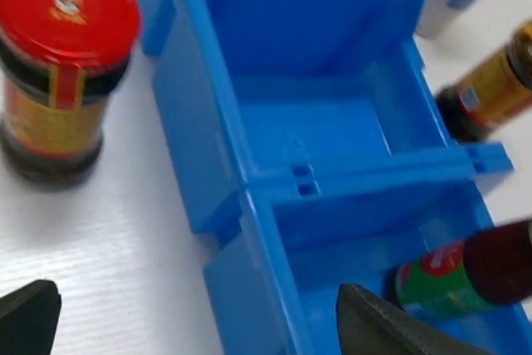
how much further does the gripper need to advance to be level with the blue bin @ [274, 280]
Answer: 5.4 cm
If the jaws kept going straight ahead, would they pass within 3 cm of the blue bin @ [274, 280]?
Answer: nope
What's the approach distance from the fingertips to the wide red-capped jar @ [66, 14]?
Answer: 13.3 cm
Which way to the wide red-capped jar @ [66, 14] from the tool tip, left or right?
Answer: left
